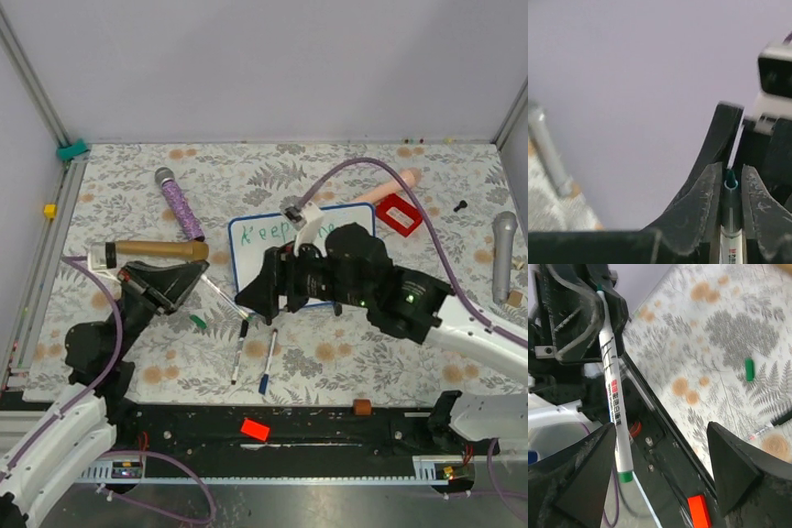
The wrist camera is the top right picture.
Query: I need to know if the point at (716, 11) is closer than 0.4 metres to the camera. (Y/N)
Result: N.
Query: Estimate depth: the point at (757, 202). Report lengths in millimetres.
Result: Approximately 95 millimetres.
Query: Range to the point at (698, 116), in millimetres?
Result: Approximately 878 millimetres.
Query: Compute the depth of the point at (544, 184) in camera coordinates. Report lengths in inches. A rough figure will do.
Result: Approximately 30 inches.
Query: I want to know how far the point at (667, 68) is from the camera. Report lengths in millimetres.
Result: Approximately 891 millimetres.
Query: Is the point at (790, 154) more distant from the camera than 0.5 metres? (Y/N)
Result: N.
